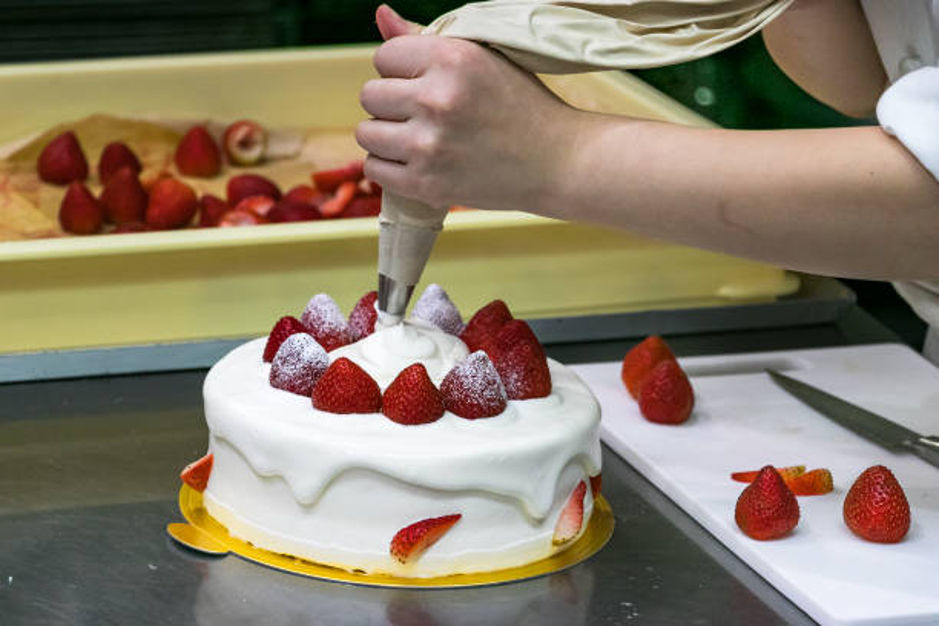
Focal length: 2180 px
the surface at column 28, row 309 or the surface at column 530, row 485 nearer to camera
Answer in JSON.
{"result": "surface at column 530, row 485"}
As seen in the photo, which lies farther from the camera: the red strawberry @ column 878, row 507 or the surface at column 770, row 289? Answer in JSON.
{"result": "surface at column 770, row 289"}
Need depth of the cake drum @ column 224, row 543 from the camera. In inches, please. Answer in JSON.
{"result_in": 43.7}
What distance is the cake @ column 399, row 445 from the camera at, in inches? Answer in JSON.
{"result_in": 42.1}
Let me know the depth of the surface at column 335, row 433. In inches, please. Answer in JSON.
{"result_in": 42.4}
